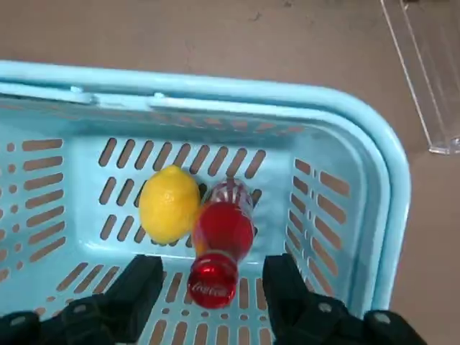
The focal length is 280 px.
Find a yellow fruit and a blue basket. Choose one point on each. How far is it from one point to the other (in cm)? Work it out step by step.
Yellow fruit: pixel (169, 195), depth ≈ 27.7 cm
Blue basket: pixel (87, 133), depth ≈ 32.2 cm
Offset in the image plane ≈ 12.7 cm
Depth offset = 32.2 - 27.7 = 4.5 cm
Distance = √(offset in the image plane² + depth offset²) = √(12.7² + 4.5²) = 13.5 cm
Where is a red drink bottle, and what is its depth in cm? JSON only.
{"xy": [223, 235], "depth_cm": 19.5}
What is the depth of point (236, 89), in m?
0.14
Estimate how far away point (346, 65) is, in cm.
30.3
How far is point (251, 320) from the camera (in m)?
0.26
